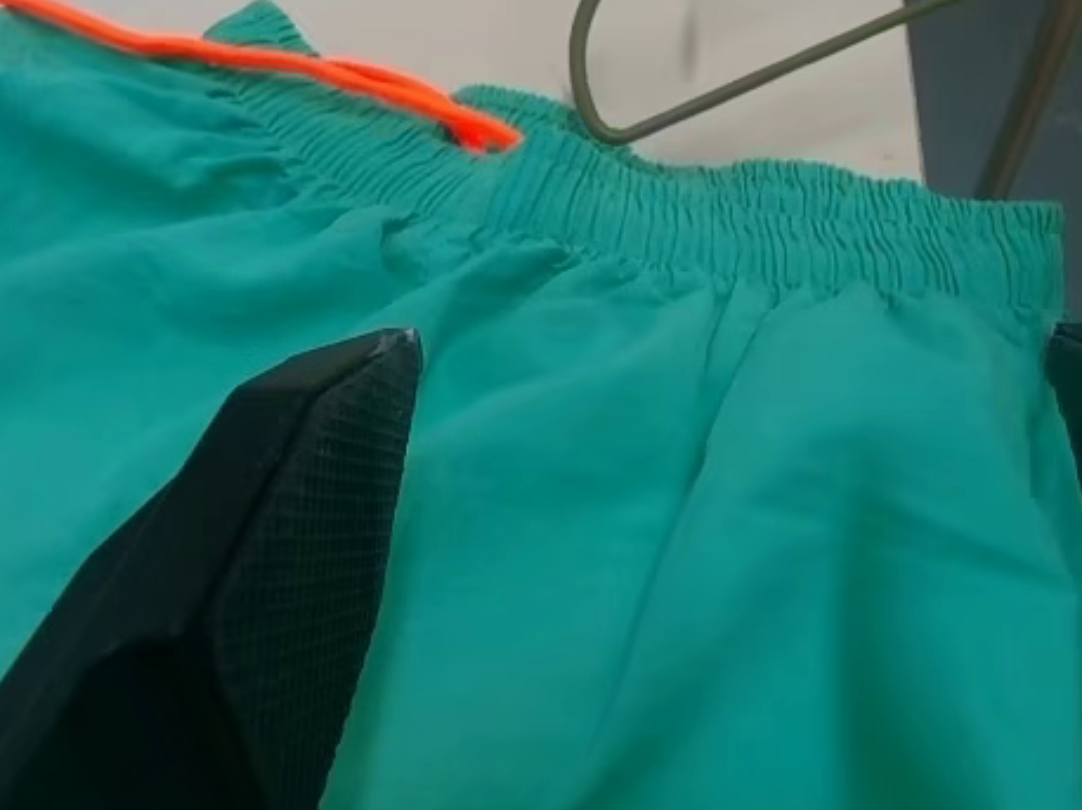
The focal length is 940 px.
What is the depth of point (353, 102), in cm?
21.3
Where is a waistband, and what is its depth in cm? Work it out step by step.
Position in the image: (816, 225)
Endpoints: (247, 109), (1062, 276)
Size in the image = sqrt((1062 - 247)**2 + (276 - 109)**2) = 832 px
Actual size ~ 17.5 cm
Depth = focal length * actual size / size in the image = 940 * 17.5 / 832 = 19.8 cm
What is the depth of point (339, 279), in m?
0.171
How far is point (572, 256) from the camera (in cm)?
18.1
